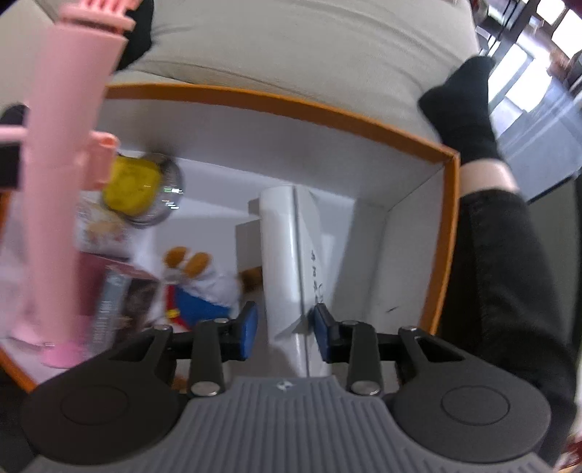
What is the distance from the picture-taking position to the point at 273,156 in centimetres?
19.9

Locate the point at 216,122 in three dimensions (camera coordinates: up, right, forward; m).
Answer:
(0.083, -0.050, 0.166)

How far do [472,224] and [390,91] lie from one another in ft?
0.65

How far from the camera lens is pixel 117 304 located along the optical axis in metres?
0.16

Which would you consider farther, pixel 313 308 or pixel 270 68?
pixel 270 68

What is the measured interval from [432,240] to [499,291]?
9.2cm

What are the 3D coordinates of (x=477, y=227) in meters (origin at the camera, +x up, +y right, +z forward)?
(0.015, 0.167, 0.195)

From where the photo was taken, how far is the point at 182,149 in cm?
21.7

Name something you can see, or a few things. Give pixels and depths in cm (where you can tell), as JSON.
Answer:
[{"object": "box", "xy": [446, 233], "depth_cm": 12.5}, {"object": "yellow-lidded round tin", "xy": [140, 189], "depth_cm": 20.6}, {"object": "pink packet", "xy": [106, 302]}, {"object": "plush toy", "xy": [193, 287], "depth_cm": 17.8}]

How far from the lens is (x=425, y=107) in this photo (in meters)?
0.29

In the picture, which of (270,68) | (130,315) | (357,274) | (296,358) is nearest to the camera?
(296,358)

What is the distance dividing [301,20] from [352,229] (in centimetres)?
32.5

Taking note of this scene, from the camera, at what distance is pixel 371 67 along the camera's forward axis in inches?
10.96

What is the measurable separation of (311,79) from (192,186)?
179 millimetres

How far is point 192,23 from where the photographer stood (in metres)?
0.30

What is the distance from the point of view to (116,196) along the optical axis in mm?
203

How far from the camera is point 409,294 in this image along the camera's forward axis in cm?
14.8

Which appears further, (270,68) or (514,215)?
(270,68)
